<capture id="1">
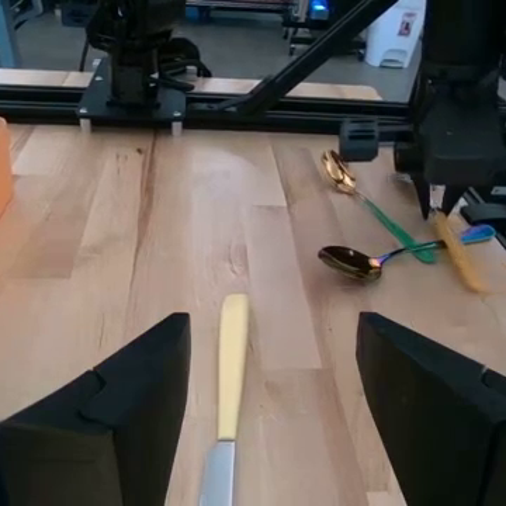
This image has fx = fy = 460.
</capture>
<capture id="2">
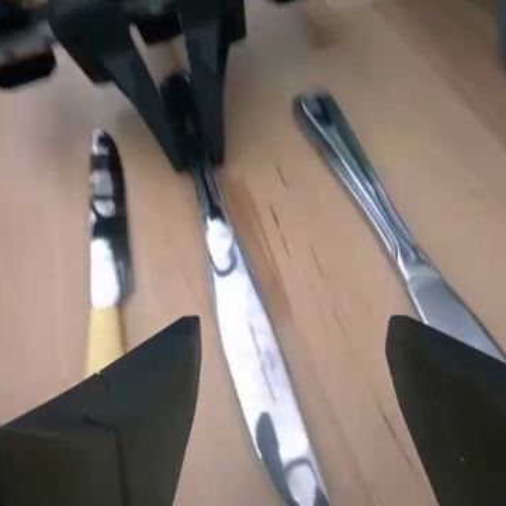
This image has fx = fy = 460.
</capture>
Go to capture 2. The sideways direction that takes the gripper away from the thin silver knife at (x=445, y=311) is left.
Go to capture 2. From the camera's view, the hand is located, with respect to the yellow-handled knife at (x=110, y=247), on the right.
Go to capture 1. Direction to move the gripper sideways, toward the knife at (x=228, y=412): left.
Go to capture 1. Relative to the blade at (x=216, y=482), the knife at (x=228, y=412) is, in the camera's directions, 6 millimetres right, 28 millimetres up and 27 millimetres forward.
